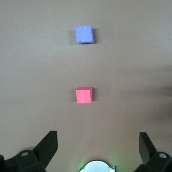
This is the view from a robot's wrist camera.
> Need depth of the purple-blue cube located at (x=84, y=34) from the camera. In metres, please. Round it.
around 0.53 metres
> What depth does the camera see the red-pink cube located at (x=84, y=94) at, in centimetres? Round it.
around 59 centimetres
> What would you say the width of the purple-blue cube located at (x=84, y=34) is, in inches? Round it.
around 3 inches
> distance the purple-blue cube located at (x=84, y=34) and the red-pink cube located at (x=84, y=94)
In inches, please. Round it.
around 9 inches
